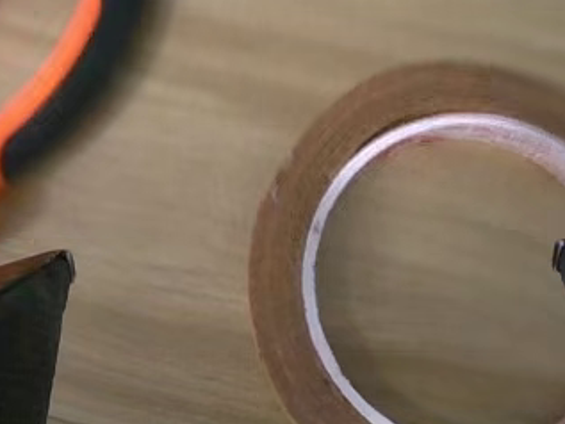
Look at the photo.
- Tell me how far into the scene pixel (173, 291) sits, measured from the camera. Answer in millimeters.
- 160 mm
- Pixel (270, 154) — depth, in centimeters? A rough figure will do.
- 17 cm
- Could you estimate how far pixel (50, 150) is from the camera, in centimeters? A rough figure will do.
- 16 cm
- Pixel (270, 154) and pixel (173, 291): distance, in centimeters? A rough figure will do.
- 4 cm
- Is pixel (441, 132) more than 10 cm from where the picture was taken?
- Yep
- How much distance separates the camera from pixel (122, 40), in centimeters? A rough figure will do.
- 17 cm
